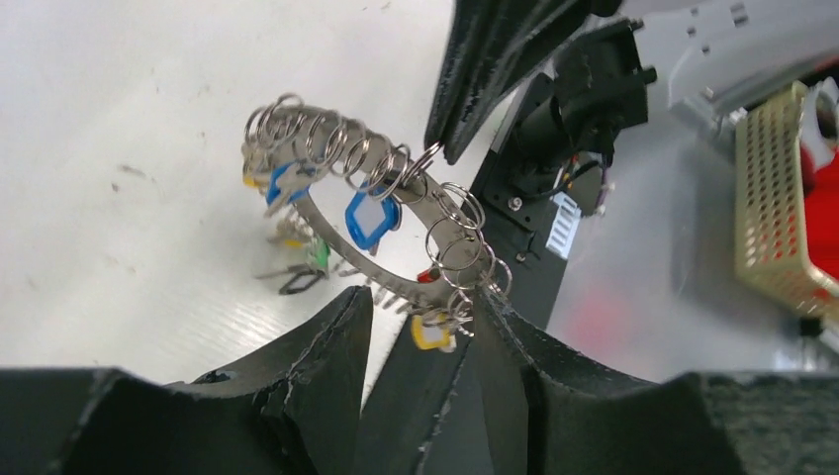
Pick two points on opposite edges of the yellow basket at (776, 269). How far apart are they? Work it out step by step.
True span ~ 29.2 cm
Edge pixels: (760, 106), (792, 310)
Apparent span = sqrt((792 - 760)**2 + (310 - 106)**2) = 206 px
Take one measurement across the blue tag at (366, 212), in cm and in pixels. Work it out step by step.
True span ~ 1.9 cm
Edge pixels: (353, 197), (385, 232)
Apparent span = sqrt((385 - 353)**2 + (232 - 197)**2) = 47 px
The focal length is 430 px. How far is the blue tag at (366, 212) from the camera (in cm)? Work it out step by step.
Depth = focal length * true span / apparent span = 430 * 1.9 / 47 = 17.4 cm
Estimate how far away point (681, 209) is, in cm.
55.5
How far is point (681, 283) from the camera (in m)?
0.518
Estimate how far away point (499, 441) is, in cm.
10.0
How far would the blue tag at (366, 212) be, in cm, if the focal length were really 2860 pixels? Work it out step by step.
Depth = focal length * true span / apparent span = 2860 * 1.9 / 47 = 115.6 cm
